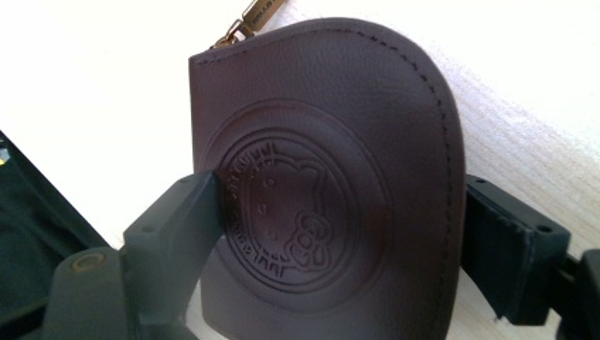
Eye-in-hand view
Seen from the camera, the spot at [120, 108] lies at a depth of 14.2 cm.
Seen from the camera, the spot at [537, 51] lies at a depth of 8.5 cm.
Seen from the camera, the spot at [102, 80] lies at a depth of 14.2 cm.
